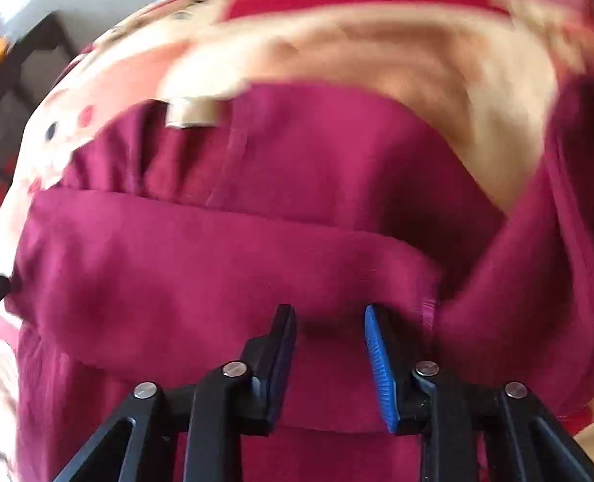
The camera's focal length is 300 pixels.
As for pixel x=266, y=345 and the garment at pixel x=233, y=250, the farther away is the garment at pixel x=233, y=250.
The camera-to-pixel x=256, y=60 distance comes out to 7.0 inches.
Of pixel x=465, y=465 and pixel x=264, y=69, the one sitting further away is pixel x=264, y=69.
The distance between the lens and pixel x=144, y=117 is 7.6 inches.
